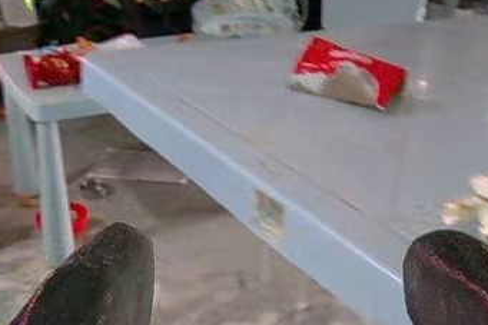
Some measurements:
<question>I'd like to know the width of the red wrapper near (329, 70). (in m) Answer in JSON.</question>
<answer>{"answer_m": 0.047}</answer>
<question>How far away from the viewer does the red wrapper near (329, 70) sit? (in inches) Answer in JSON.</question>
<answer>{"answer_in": 21.6}</answer>
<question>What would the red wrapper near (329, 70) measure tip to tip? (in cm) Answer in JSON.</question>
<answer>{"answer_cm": 10.4}</answer>
